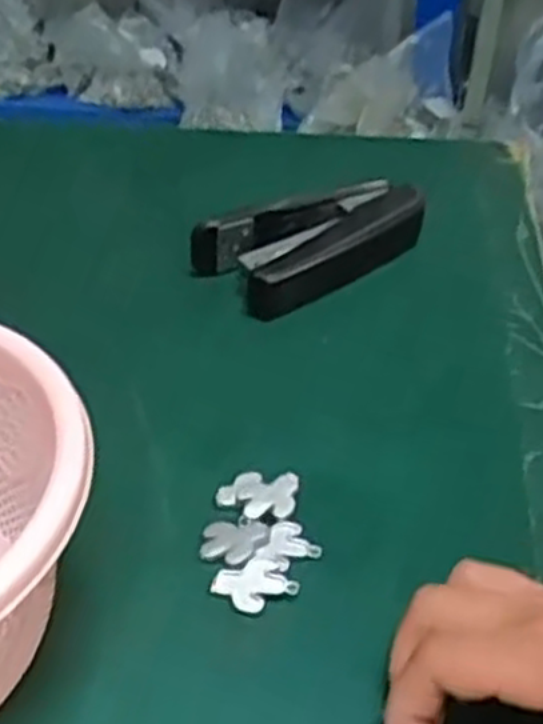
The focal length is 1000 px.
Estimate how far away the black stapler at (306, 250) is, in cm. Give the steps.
Edge pixels: (191, 273), (424, 219)
Actual span ≈ 12.0 cm
Span in the image = sqrt((424 - 191)^2 + (273 - 219)^2) = 239 px
Depth = focal length * actual span / span in the image = 1000 * 12.0 / 239 = 50.2 cm
